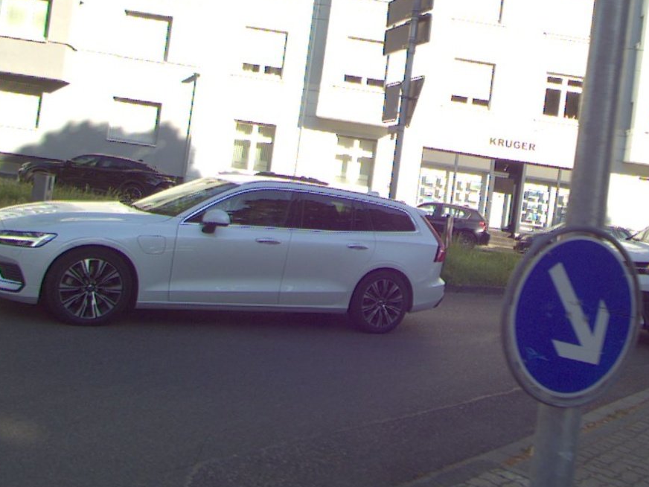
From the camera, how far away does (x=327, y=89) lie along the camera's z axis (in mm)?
26392

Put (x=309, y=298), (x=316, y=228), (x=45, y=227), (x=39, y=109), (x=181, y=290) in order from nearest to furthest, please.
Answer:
(x=45, y=227), (x=181, y=290), (x=309, y=298), (x=316, y=228), (x=39, y=109)

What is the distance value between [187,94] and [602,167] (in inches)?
619

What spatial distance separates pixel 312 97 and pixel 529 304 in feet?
56.7

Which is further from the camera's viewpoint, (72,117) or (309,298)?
(72,117)

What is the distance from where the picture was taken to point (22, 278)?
6427 millimetres

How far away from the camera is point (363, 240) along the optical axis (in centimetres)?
769

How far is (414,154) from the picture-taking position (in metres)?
27.2

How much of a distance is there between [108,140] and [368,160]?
31.1 ft

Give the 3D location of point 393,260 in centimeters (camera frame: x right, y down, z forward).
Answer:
(75, 18, 780)

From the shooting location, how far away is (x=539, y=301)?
12.2 meters

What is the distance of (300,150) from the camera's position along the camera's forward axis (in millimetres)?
27433

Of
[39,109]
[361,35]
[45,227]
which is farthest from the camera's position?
[39,109]

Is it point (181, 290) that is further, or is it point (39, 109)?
point (39, 109)

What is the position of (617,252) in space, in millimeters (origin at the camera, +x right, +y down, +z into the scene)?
(1107, 37, 2668)

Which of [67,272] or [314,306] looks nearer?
[67,272]

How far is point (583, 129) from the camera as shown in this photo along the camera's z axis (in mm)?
26637

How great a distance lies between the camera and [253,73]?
90.7 ft

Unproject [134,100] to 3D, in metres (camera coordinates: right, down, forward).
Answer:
(-6.88, -5.07, 27.90)

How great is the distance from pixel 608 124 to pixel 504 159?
161 inches

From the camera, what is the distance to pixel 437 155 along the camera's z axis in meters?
27.3

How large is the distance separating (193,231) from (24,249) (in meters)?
1.36

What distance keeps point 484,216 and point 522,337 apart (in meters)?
19.4
